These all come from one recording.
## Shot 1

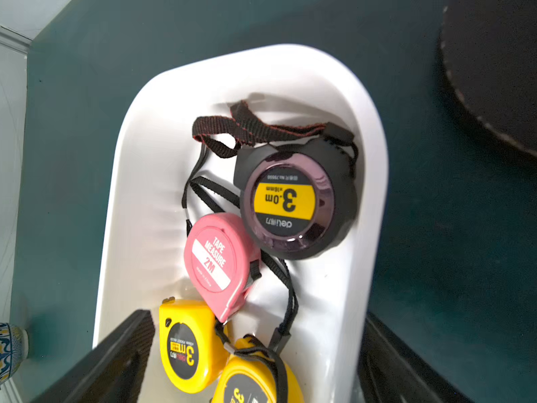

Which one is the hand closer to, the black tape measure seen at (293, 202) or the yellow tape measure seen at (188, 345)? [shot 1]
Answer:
the black tape measure
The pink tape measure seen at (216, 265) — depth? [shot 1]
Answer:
6.0 inches
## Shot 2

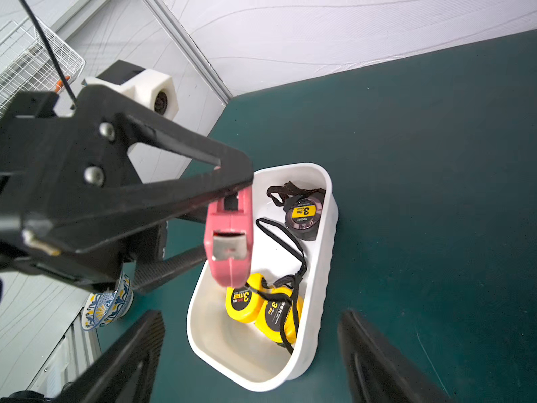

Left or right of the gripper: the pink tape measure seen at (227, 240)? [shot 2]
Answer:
left
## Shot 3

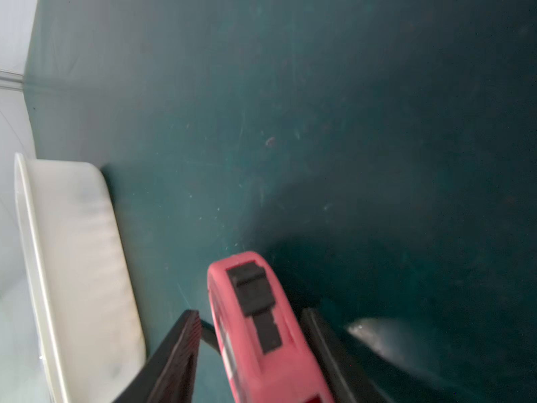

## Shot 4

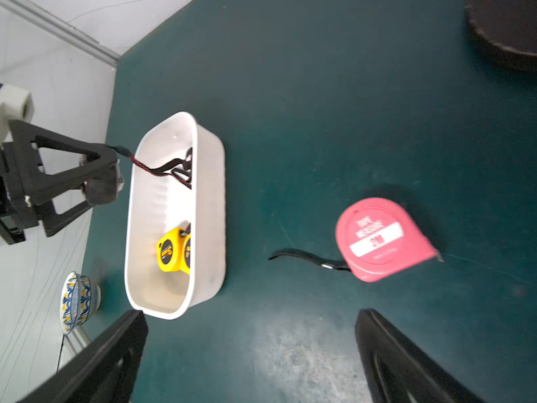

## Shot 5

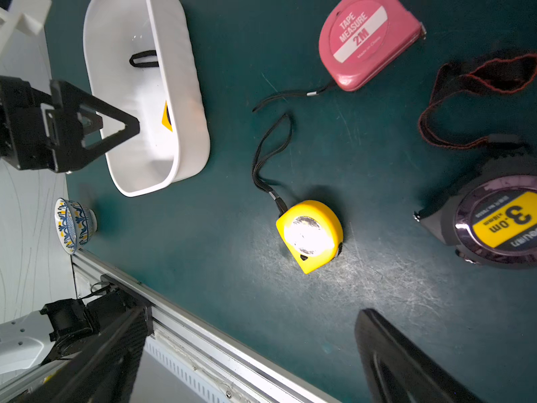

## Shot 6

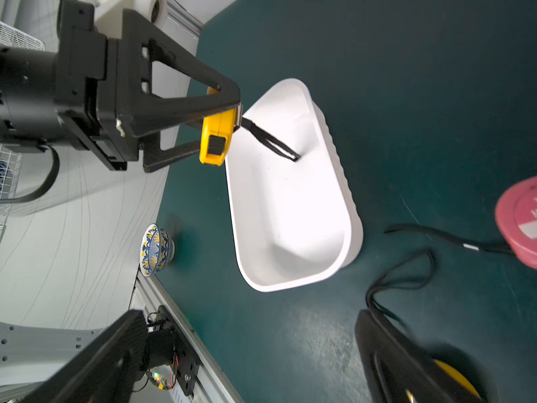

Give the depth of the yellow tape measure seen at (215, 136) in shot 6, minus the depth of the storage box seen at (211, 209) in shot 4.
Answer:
-4.8 inches
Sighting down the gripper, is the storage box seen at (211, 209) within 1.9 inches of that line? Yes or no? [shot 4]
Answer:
no
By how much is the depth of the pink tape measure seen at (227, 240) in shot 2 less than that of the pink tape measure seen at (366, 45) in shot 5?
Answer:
3.1 inches
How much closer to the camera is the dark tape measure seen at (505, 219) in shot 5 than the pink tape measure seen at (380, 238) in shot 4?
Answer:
2.0 inches
